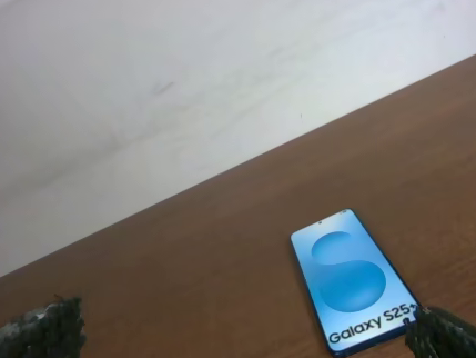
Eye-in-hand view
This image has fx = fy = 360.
Side to side, the width of the phone is about 0.074 m.
